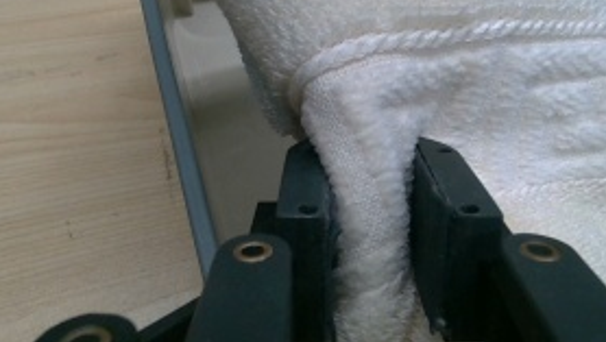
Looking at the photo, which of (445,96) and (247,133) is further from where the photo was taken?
(247,133)

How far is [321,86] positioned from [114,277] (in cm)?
14.1

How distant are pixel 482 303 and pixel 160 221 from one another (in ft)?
0.515

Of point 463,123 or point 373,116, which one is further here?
point 463,123

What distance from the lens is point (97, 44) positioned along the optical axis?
25.9cm

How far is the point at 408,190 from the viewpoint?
0.096m

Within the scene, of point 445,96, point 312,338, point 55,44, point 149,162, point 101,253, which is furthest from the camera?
point 55,44

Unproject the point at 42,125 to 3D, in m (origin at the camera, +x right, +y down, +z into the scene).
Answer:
(-0.124, -0.022, 0.228)

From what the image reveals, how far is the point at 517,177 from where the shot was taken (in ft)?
0.395

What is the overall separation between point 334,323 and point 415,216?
26mm

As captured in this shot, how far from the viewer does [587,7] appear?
0.419ft

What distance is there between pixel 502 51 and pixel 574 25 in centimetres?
2.8

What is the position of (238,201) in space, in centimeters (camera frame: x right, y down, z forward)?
(-2.8, 1.3, 21.1)

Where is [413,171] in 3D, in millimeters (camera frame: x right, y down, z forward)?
(23, 0, 97)

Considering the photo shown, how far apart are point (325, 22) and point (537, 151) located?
0.228ft

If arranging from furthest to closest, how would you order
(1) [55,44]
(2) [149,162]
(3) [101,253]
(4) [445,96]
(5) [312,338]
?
(1) [55,44] > (2) [149,162] > (3) [101,253] > (4) [445,96] > (5) [312,338]

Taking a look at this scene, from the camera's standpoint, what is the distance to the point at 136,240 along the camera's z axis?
0.663ft

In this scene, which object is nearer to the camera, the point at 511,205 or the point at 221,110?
the point at 511,205

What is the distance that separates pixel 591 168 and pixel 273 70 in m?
0.094

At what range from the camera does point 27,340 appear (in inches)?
7.04

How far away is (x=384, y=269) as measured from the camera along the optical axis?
0.092 metres

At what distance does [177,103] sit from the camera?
0.434 feet

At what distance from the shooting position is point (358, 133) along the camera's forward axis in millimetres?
93
